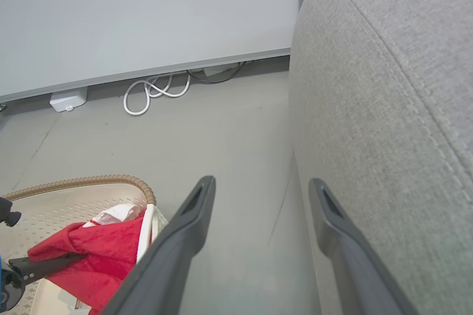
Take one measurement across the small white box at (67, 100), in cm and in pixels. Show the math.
Actual span ~ 9.9 cm
Edges: (50, 104), (86, 97)
Apparent span = sqrt((86 - 50)**2 + (104 - 97)**2) = 37 px
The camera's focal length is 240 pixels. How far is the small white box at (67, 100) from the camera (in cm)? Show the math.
Depth = focal length * actual span / apparent span = 240 * 9.9 / 37 = 64.2 cm
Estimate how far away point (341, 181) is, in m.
0.156
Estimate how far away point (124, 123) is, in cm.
62.4
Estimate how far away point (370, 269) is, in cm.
6.3
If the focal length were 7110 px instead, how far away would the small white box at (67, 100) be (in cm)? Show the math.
Depth = focal length * actual span / apparent span = 7110 * 9.9 / 37 = 1902.4 cm
